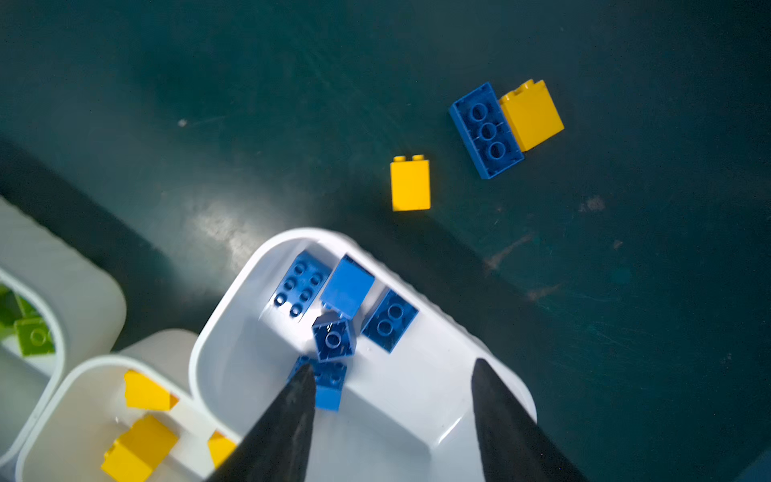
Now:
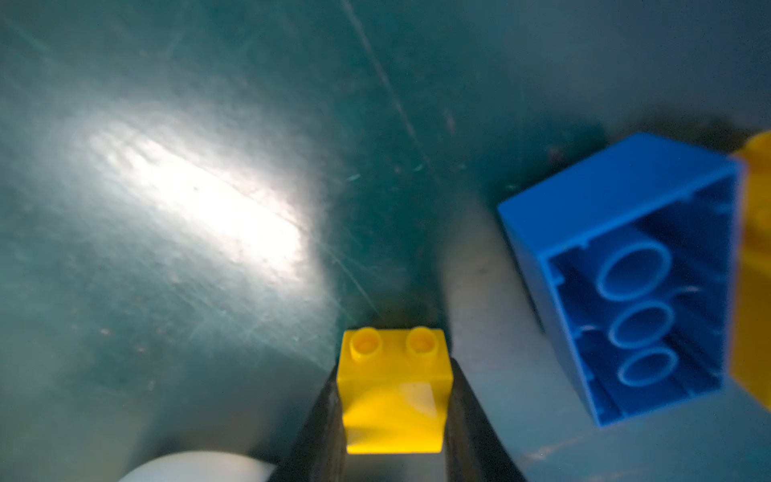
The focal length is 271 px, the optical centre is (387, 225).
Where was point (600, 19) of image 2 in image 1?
[470, 70]
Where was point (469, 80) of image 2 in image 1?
[441, 83]
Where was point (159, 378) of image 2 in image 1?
[332, 188]
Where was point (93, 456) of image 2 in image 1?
hidden
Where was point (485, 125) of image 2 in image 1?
[447, 93]
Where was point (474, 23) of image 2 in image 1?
[441, 71]
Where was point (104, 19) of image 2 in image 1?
[363, 69]
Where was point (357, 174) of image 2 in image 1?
[413, 106]
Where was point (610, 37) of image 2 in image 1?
[473, 74]
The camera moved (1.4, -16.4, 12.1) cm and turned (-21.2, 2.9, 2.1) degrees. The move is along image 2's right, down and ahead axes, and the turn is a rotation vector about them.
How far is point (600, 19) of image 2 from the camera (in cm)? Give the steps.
Match in image 1: (470, 70)
Lens distortion: small, but non-square pixels can throw off triangulation
Depth by eye ≈ 5.1 cm
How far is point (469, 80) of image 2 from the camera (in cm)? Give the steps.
Match in image 1: (441, 83)
Lens distortion: small, but non-square pixels can throw off triangulation
Depth by eye ≈ 5.5 cm
